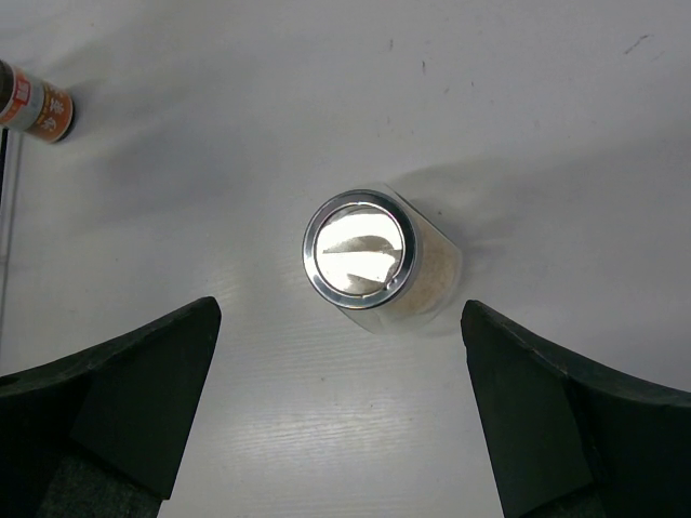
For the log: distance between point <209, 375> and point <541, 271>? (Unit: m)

My estimate is 0.289m.

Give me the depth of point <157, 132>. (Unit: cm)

Looks like 42.5cm.

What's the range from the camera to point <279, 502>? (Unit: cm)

About 34.9cm from the camera.

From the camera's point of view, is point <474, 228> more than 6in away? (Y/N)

Y

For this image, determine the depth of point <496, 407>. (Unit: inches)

I'd say 4.4in.

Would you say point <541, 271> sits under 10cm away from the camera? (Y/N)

N

